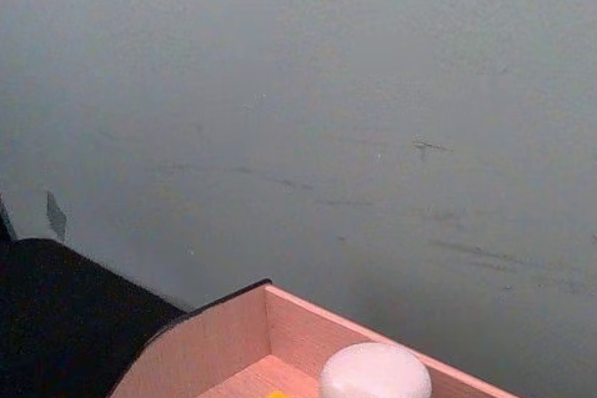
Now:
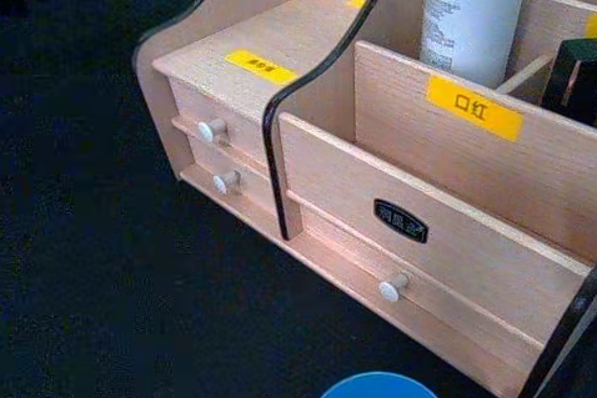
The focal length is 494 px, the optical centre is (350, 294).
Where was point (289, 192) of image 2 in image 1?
out of view
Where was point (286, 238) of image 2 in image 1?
out of view
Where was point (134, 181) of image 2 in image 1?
out of view
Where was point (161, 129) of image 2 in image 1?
out of view
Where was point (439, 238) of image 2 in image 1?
out of view
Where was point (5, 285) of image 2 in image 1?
out of view
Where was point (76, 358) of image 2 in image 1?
out of view
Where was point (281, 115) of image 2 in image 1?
out of view
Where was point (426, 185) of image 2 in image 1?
out of view
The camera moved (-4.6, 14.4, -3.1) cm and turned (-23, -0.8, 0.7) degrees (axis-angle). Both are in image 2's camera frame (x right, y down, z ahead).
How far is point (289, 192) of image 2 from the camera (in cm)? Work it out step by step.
In image 1: out of view, so can't triangulate
Estimated depth ≈ 27.1 cm
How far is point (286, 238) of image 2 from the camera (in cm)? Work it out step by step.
In image 1: out of view, so can't triangulate
Estimated depth ≈ 29.6 cm
